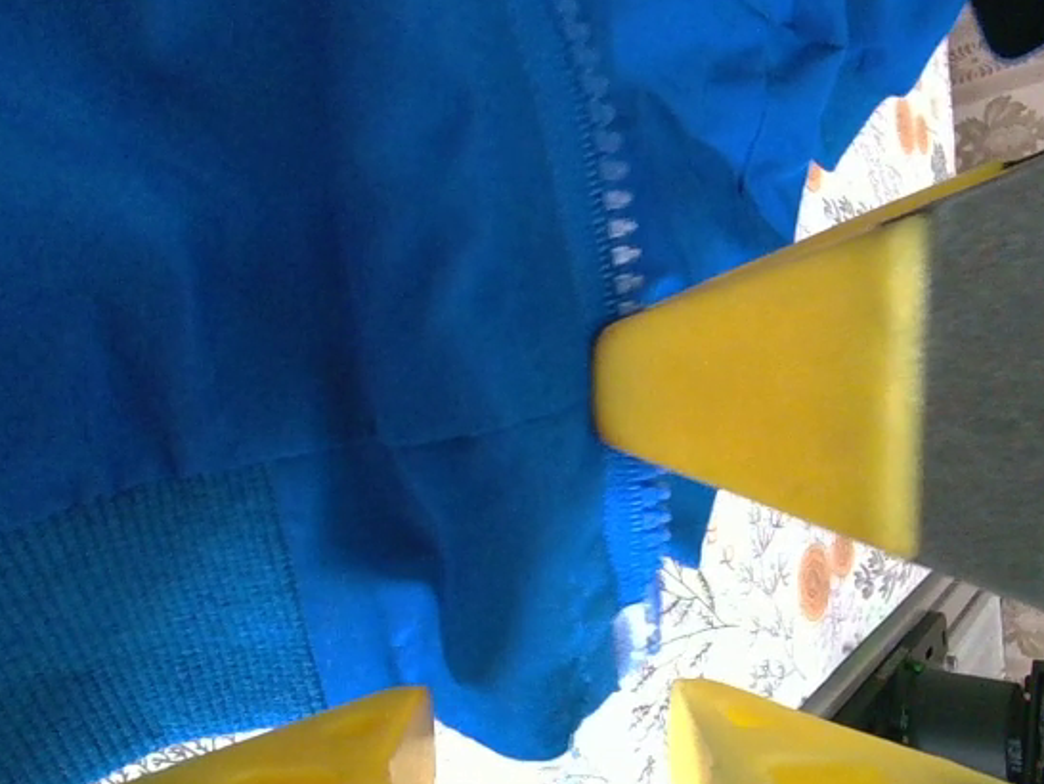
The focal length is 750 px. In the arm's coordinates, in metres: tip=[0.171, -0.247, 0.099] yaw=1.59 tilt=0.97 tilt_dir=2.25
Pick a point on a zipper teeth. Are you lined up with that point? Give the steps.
Zipper teeth: pixel (645, 488)
Spot straight below the gripper: (367, 674)
Offset right in the image ≈ 0.011 m
Offset up in the image ≈ 0.030 m
Image right, in the arm's axes = (cos(yaw), sin(yaw)) = (cos(1.59), sin(1.59)) = (-0.019, 1.000)
Image up, in the arm's axes = (-sin(yaw), cos(yaw)) = (-1.000, -0.019)
Move = offset right × image right + offset up × image up = 0.011 × (-0.019, 1.000) + 0.030 × (-1.000, -0.019) = (-0.030, 0.010) m
New position = tip + move = (0.171, -0.247) + (-0.030, 0.010) = (0.141, -0.237) m
Distance to move = √((-0.030)² + 0.010²) = 0.032 m
Lined up (within 0.02 m)? 0.032 ≥ 0.02, so no
